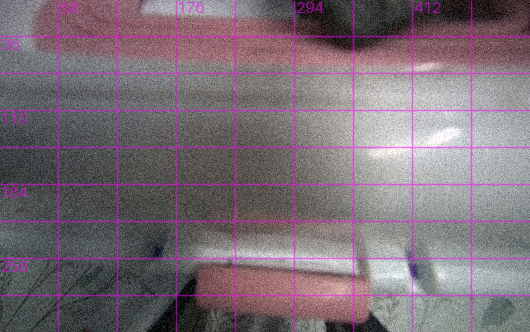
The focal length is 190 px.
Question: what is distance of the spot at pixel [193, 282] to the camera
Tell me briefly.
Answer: Close to 7.7 cm.

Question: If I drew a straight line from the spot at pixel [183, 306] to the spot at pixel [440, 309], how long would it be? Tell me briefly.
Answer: About 15.2 cm apart.

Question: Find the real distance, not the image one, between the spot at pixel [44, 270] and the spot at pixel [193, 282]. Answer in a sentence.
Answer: The distance is about 13.8 cm.

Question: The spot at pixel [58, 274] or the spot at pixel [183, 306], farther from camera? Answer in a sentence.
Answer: The spot at pixel [58, 274], it's more distant.

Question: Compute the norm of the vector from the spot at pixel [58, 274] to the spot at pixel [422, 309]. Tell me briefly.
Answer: approx 24.2 cm

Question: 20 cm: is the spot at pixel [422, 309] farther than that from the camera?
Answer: Nope.

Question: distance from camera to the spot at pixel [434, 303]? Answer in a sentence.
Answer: The camera is 11.7 cm from the spot at pixel [434, 303].

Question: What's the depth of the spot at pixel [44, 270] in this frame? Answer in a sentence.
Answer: Its depth is about 13.0 cm.

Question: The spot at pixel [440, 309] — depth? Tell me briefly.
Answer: Somewhere near 11.6 cm.

